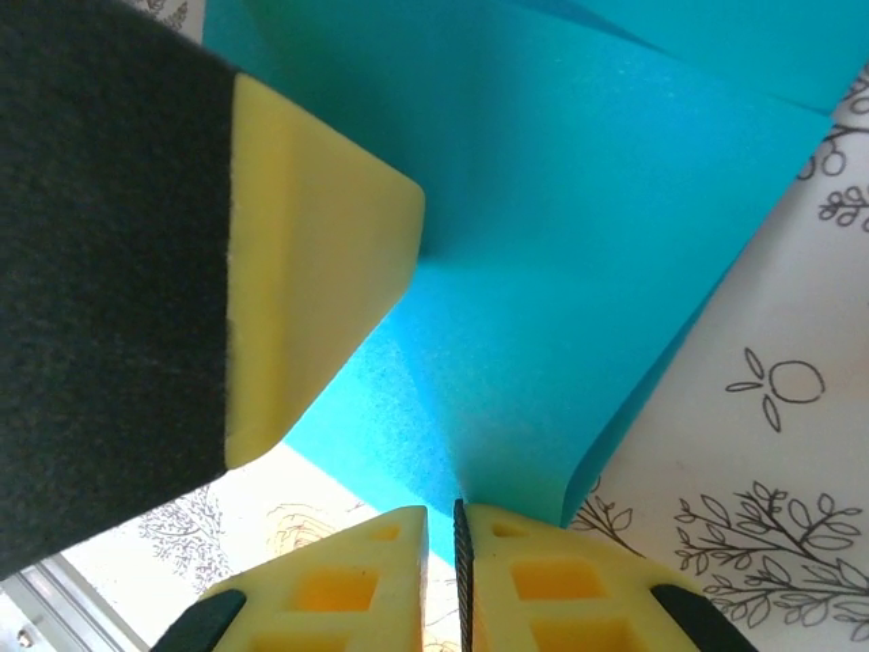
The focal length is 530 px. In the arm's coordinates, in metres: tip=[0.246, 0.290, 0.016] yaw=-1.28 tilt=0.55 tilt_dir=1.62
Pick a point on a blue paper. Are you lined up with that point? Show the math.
Blue paper: pixel (599, 175)
Going straight down, the gripper lands at: (460, 509)
Error right in the image ≈ 0.022 m
Error up in the image ≈ 0.060 m
Image right, in the arm's axes = (cos(yaw), sin(yaw)) = (cos(-1.28), sin(-1.28)) = (0.287, -0.958)
Image up, in the arm's axes = (-sin(yaw), cos(yaw)) = (0.958, 0.287)
Move = error right × image right + error up × image up = 0.022 × (0.287, -0.958) + 0.060 × (0.958, 0.287) = (0.064, -0.004) m
New position = tip + move = (0.246, 0.290) + (0.064, -0.004) = (0.310, 0.286) m
Length of the move = √(0.064² + (-0.004)²) = 0.064 m
Lined up (within 0.02 m)? 0.064 ≥ 0.02, so no
